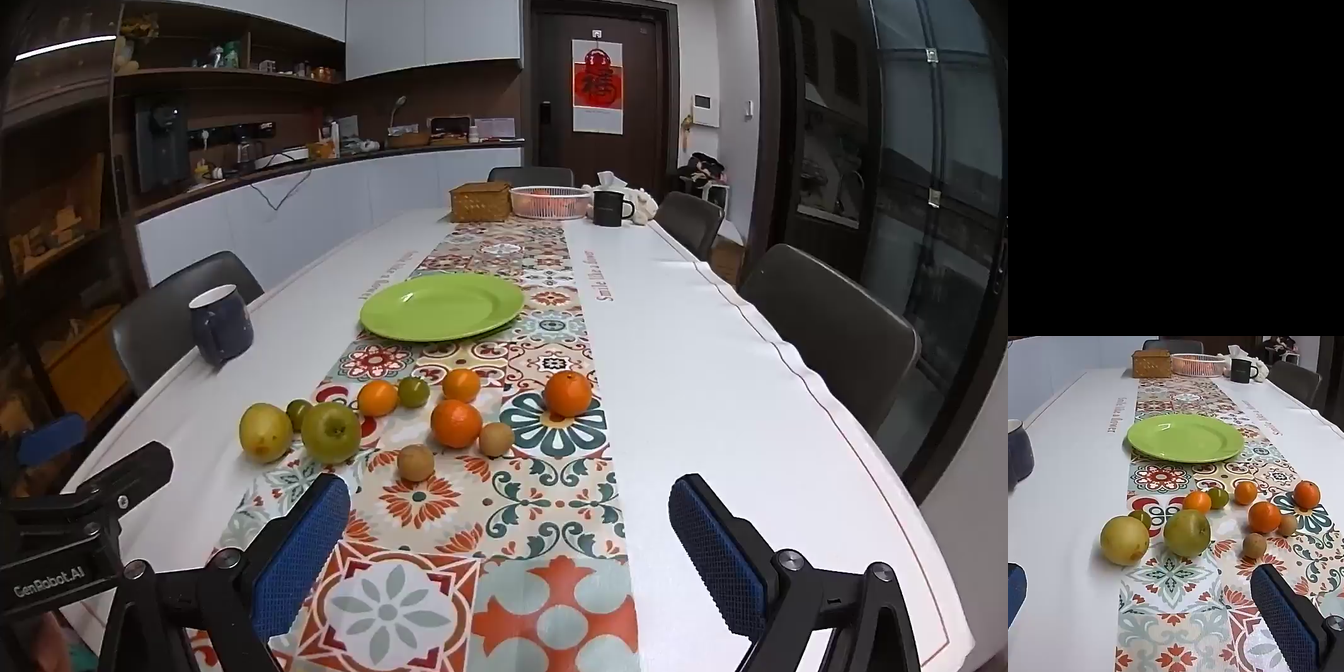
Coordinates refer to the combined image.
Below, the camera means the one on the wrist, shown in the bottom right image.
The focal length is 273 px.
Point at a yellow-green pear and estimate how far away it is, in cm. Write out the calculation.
Position in the image: (1125, 540)
Edge pixels: (1099, 541), (1149, 541)
Apparent span = 1149 - 1099 = 50 px
Actual span ≈ 4.7 cm
Distance from the camera = focal length × actual span / apparent span = 273 × 4.7 / 50 = 25.7 cm
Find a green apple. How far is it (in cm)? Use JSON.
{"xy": [1187, 532], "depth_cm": 25.4}
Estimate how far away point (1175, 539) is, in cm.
25.6
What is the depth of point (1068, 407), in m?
0.726
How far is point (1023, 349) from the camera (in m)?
1.462
